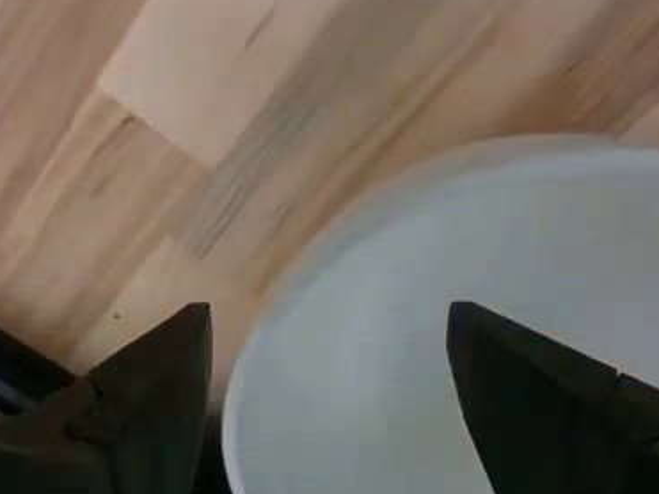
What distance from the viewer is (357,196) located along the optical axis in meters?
0.196

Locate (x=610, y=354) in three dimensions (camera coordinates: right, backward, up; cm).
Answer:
(9.7, -21.1, -3.7)

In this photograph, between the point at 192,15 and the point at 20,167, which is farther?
the point at 20,167

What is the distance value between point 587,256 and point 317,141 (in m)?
0.096

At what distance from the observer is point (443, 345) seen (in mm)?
211

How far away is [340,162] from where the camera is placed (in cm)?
19.1

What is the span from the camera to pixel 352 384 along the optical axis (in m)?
0.206

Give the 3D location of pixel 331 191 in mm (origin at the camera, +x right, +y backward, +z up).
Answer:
(0, -196, 19)

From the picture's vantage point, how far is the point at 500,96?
18.0 cm

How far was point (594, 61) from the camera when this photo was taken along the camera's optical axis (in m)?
0.175

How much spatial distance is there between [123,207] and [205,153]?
0.037m

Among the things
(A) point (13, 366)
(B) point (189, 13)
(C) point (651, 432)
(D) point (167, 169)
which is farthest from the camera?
(A) point (13, 366)

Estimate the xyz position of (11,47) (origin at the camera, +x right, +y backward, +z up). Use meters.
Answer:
(-0.103, -0.174, 0.064)

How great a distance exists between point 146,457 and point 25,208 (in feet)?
0.540

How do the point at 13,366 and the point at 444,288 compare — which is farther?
the point at 13,366

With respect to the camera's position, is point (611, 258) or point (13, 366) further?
point (13, 366)

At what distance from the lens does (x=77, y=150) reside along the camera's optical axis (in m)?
0.190

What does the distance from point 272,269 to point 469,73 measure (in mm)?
94

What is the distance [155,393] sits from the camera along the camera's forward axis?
0.070 meters

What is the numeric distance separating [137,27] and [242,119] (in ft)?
0.141

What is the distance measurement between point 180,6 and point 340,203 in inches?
3.19

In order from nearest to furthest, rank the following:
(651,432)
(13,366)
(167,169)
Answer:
(651,432)
(167,169)
(13,366)

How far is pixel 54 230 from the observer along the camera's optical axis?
205 millimetres
